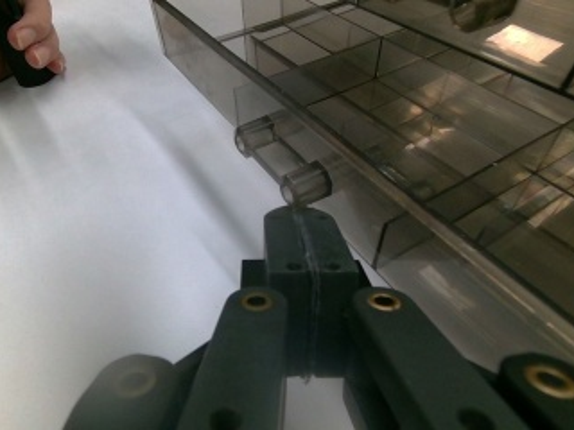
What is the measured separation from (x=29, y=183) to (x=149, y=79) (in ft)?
0.340

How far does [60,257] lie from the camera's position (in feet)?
0.513

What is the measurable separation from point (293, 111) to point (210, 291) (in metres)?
0.076

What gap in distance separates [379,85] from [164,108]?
0.413 ft

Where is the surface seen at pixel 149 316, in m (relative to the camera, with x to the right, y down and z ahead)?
(-0.050, 0.037, 0.138)

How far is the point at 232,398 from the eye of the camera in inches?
1.95

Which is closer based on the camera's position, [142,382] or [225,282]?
[142,382]

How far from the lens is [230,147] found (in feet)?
0.652

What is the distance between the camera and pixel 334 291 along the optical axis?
3.01 inches

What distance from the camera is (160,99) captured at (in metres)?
0.232

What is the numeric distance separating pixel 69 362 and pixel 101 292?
0.027 meters

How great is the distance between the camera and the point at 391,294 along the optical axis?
0.073 metres

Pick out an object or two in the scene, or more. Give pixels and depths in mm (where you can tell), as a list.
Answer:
- drawer handle (289, 165)
- drawer knob (305, 183): 99 mm

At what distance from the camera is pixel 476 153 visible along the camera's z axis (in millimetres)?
198

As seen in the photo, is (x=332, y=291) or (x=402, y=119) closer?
(x=332, y=291)

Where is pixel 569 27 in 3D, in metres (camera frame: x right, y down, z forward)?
(0.060, -0.040, 0.087)

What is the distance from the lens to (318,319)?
77 millimetres

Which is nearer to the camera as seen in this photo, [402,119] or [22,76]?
[402,119]
